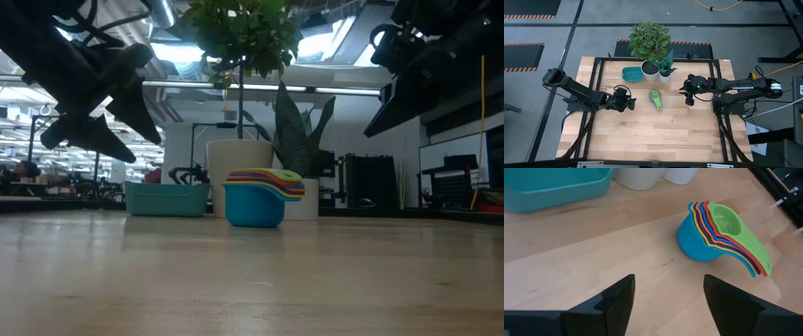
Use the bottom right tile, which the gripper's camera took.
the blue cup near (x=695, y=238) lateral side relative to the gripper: right
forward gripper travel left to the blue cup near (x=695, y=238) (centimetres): 10.9
